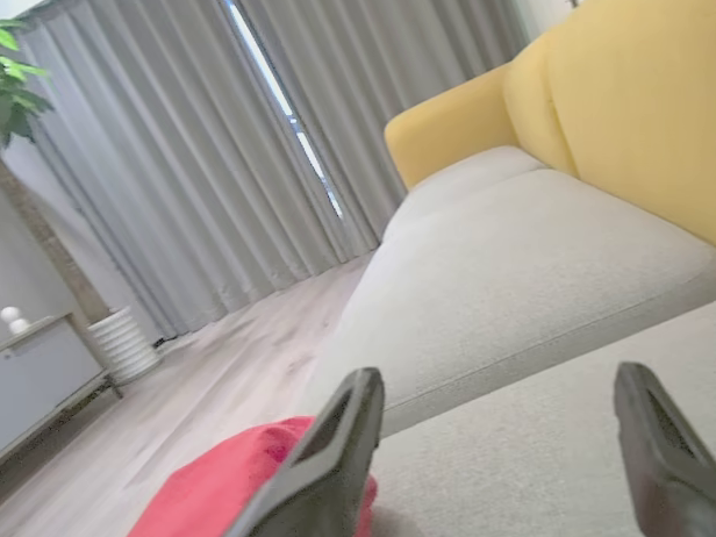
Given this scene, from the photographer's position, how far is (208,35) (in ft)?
12.165

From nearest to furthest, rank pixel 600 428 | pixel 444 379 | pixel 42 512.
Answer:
1. pixel 600 428
2. pixel 444 379
3. pixel 42 512

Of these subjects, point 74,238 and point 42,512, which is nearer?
point 42,512

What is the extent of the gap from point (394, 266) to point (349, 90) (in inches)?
107.95

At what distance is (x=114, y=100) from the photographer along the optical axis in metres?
3.880

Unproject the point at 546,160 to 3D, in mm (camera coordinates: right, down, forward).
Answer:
(606, -354, 1825)

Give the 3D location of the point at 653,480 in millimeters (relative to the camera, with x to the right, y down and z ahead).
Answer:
(42, 31, 74)

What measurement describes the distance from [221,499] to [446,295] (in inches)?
20.64

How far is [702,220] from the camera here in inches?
25.83

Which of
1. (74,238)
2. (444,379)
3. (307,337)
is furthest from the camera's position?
(74,238)

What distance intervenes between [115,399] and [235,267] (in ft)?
3.804

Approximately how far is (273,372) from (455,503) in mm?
1974

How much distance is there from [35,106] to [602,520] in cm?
351.6

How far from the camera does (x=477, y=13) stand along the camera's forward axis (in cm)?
341.9

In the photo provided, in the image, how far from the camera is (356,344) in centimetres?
76.7

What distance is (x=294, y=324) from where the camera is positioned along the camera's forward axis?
2.827 metres

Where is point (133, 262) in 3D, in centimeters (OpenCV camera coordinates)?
(-140.5, -2.1, 410.4)

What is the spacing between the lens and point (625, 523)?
22.7cm

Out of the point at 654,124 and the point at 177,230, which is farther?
the point at 177,230

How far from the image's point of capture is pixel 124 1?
374.2 cm

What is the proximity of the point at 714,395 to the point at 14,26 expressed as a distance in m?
4.314

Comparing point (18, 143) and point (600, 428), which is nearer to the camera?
point (600, 428)

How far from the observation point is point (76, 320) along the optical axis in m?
3.100
